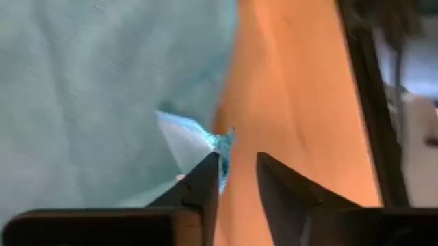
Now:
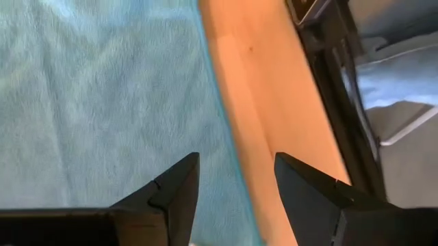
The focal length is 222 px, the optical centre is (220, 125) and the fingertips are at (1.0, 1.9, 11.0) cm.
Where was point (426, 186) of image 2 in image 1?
out of view
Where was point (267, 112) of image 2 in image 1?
[298, 99]
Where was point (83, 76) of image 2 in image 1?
[89, 36]
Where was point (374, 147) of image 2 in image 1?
[403, 142]
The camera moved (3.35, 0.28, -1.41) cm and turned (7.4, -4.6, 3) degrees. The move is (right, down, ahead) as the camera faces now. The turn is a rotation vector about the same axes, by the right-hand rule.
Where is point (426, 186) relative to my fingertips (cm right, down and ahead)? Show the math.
Match in image 1: out of view, so can't triangulate
Depth by eye ~ 16.2 cm
Right of the camera ~ 15.2 cm
Down from the camera ~ 4.5 cm
From the fingertips = (right, down, depth) - fingertips = (15.2, 4.5, 16.2) - (1.0, 1.9, 11.0) = (14.2, 2.6, 5.2) cm
Between the fingers? no
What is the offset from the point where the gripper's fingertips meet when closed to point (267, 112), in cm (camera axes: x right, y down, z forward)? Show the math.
Match in image 1: (298, 99)
Lens distortion: small
With the camera's turn undone = (298, 99) rotated by (-7.4, 4.6, -3) degrees = (317, 123)
Shift in x = 317 - 267 = 50 px
Pixels from centre = 317 - 220 = 97 px
Depth = (focal length * move right - pixels from centre * move ahead) / shift = (222 * 3.35 - 97 * (-1.41)) / 50 = (743.7 - (-136.77)) / 50 = 880.47 / 50 = 17.6 cm
Right of the camera = (x - centre x) * depth / focal length = (267 - 220) * 17.6 / 222 = 3.7 cm
Down from the camera = (y - centre y) * depth / focal length = (112 - 125) * 17.6 / 222 = -1.0 cm
From the fingertips = (right, down, depth) - fingertips = (3.7, -1.0, 17.6) - (1.0, 1.9, 11.0) = (2.7, -2.9, 6.6) cm
Between the fingers? no
